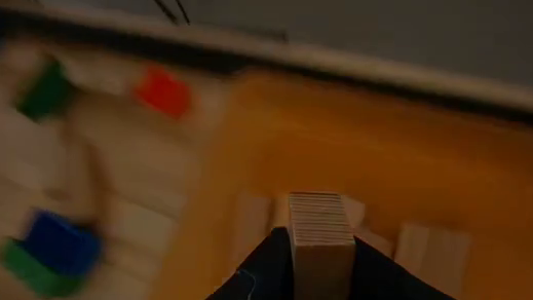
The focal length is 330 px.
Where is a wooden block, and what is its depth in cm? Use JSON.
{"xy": [317, 267], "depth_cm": 7.7}
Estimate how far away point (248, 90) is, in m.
0.219
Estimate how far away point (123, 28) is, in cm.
31.3
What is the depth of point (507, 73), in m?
0.242
